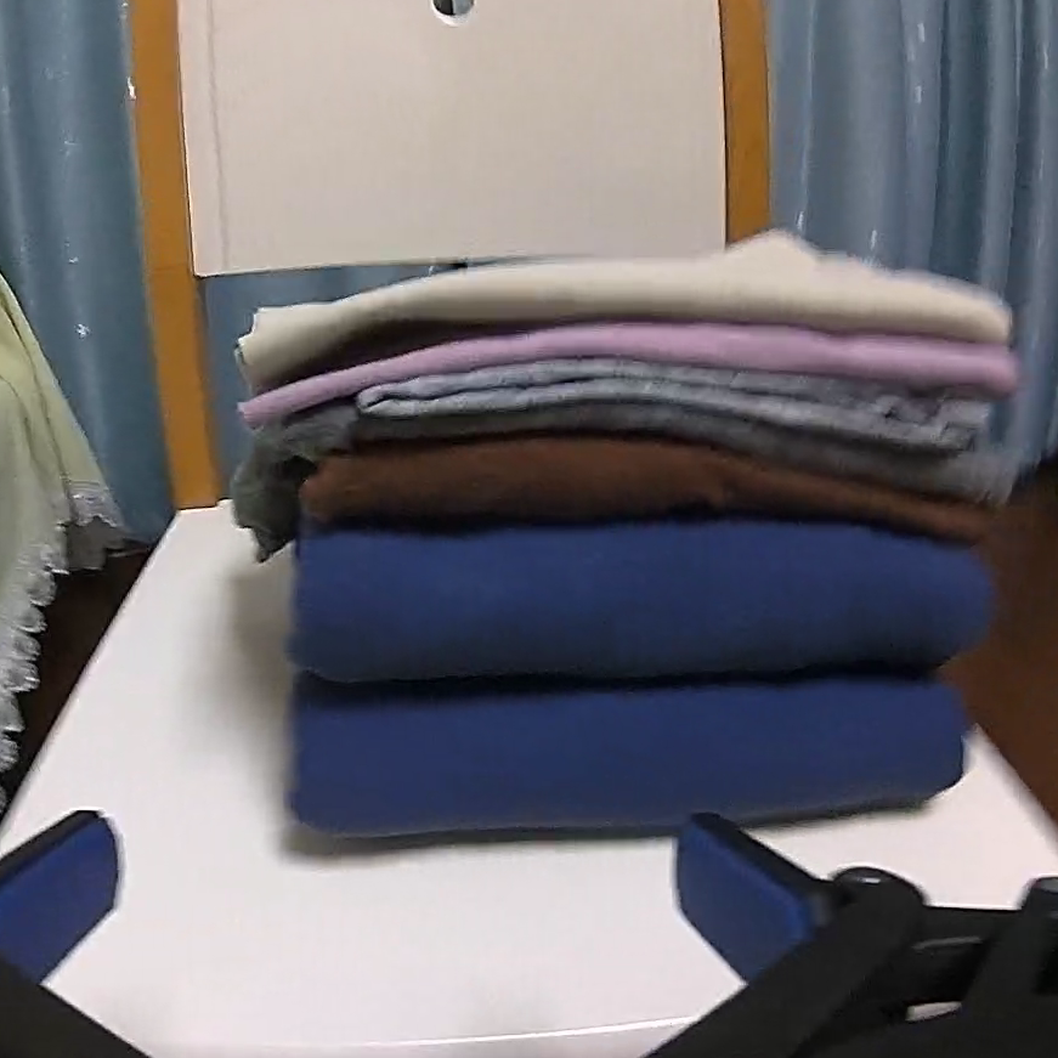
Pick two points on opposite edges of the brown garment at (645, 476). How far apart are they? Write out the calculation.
Physical size ~ 2.1 cm
Opposite edges: (645, 516), (647, 437)
Size in pixels = sqrt((647 - 645)**2 + (516 - 437)**2) = 79 px
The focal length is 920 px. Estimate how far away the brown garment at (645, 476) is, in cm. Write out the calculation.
Depth = focal length * physical size / size in pixels = 920 * 2.1 / 79 = 24.5 cm
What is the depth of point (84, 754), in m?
0.362
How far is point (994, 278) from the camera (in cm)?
119.1
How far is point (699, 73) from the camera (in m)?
0.417
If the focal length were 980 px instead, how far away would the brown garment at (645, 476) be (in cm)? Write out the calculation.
Depth = focal length * physical size / size in pixels = 980 * 2.1 / 79 = 26.1 cm
